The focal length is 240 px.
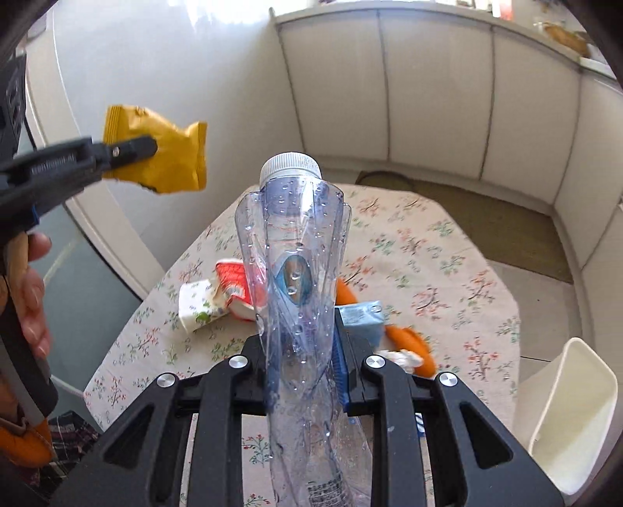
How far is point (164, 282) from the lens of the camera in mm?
401

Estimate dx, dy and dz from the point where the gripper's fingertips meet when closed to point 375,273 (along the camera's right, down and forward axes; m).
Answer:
(0.099, -0.014, 0.209)

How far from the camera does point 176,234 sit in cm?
57.8

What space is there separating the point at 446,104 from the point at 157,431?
0.972m

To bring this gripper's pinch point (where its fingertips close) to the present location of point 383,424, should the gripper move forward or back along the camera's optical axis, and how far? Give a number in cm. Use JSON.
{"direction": "back", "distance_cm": 8.1}

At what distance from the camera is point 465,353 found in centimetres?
23.1

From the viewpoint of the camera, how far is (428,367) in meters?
0.219

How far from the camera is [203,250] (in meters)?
0.442

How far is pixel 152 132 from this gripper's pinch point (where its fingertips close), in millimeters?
176

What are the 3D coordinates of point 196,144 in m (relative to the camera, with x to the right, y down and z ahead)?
(-0.097, -0.099, 0.176)

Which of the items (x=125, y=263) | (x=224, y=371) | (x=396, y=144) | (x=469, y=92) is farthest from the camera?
(x=396, y=144)

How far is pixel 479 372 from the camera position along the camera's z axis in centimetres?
20.9

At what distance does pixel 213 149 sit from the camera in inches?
23.96

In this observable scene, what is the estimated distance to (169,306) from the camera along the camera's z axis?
14.19 inches

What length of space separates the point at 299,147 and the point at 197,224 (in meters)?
0.611

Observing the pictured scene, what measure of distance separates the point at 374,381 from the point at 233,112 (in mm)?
788

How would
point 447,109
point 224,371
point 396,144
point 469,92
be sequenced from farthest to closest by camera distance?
point 396,144 → point 447,109 → point 469,92 → point 224,371

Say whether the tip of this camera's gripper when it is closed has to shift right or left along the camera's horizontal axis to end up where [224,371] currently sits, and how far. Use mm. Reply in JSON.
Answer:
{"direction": "left", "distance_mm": 29}

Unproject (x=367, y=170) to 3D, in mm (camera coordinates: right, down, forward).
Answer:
(274, -397, 1008)

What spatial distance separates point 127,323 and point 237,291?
0.316 m

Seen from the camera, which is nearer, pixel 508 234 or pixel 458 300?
pixel 458 300

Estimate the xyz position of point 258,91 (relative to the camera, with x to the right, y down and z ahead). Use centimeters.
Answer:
(-16.9, -58.4, 68.0)

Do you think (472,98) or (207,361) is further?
(472,98)

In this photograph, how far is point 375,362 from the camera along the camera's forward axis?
75mm

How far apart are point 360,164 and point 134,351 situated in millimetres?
1050

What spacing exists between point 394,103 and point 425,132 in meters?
0.161

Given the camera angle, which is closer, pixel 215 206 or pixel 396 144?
pixel 215 206
